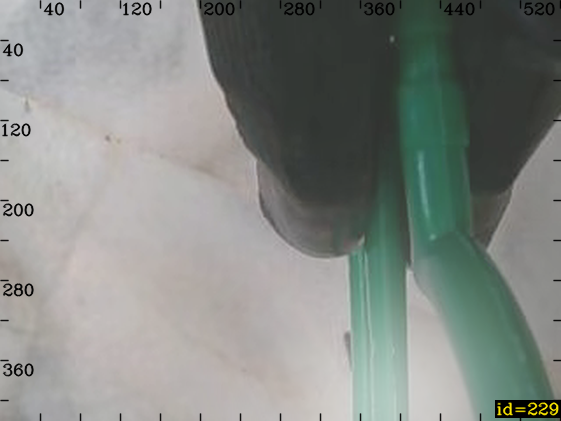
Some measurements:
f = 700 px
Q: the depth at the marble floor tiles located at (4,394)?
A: 63.6cm.
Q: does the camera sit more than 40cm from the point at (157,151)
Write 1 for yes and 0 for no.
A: 1
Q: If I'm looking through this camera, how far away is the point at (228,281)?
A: 64.1cm.
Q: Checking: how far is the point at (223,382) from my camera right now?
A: 63.9cm.
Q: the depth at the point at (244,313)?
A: 64.1cm.
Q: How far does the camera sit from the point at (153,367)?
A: 63.8cm.
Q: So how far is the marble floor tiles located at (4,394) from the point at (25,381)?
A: 2.3cm.
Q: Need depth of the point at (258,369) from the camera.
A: 63.9cm.
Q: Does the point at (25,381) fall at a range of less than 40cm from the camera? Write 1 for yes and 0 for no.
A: 0
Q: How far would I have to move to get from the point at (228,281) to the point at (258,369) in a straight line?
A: 8.6cm.
